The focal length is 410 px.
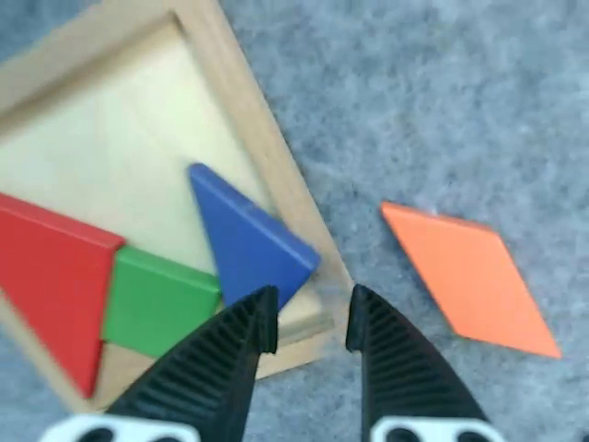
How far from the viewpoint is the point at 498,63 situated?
0.109 metres

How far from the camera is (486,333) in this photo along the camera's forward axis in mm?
126

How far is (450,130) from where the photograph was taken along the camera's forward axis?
11.5cm

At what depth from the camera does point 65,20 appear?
11.6 centimetres

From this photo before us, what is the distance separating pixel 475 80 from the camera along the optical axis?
0.111 metres

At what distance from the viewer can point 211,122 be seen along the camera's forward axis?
0.119m

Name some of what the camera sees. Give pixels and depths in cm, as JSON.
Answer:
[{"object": "dark blue triangle", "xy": [244, 241], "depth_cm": 12.2}, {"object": "orange parallelogram", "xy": [469, 277], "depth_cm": 12.0}]

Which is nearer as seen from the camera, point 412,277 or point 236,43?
point 236,43

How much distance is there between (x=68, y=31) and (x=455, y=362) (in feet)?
0.499

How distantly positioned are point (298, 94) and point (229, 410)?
8.1 centimetres

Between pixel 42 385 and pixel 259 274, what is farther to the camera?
pixel 42 385

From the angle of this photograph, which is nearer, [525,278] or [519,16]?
[519,16]

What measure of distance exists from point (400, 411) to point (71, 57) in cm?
11.8

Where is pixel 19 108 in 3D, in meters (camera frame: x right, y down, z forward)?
(-0.083, -0.033, 0.121)

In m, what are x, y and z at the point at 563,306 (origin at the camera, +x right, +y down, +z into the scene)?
(0.080, 0.026, 0.130)

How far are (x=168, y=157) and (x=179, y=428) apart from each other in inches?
3.03

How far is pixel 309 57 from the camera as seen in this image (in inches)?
4.44

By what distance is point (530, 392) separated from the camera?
14.1 cm
